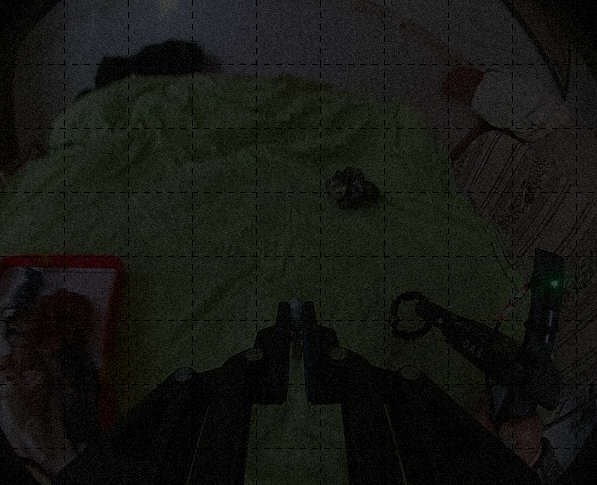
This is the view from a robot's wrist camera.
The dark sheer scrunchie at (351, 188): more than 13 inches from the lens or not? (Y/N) Y.
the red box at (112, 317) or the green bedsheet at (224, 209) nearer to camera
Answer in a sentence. Looking at the red box at (112, 317) and the green bedsheet at (224, 209), the camera sits closer to the red box.
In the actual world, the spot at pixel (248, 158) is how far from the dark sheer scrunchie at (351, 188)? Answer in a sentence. The real-world distance between the spot at pixel (248, 158) and the dark sheer scrunchie at (351, 188) is approximately 8.1 inches.
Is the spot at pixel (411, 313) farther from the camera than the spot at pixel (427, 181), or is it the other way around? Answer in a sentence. Between the spot at pixel (411, 313) and the spot at pixel (427, 181), the object deeper in the scene is the spot at pixel (427, 181).
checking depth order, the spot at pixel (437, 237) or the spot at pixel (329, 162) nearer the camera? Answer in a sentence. Between the spot at pixel (437, 237) and the spot at pixel (329, 162), the one that comes first in depth is the spot at pixel (437, 237).
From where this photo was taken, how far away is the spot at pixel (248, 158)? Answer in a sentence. Along the camera's viewing axis, the spot at pixel (248, 158) is 16.4 inches out.
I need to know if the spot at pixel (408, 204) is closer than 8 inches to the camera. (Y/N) N.
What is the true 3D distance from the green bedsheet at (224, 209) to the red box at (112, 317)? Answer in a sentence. The distance separating the green bedsheet at (224, 209) and the red box at (112, 317) is roughly 8.8 inches.
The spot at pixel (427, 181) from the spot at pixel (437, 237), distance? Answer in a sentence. Measured point to point, the spot at pixel (427, 181) and the spot at pixel (437, 237) are 5.8 inches apart.
